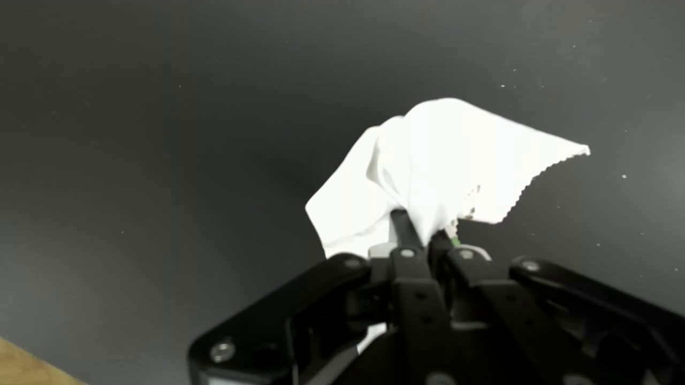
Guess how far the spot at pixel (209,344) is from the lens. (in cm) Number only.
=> 8.6
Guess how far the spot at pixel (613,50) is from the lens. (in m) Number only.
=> 0.275
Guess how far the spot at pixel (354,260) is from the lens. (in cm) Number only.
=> 12.0
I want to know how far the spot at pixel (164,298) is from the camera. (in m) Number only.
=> 0.377
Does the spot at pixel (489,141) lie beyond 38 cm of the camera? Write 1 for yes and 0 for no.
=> 0
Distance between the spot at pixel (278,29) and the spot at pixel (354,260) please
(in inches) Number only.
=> 8.7
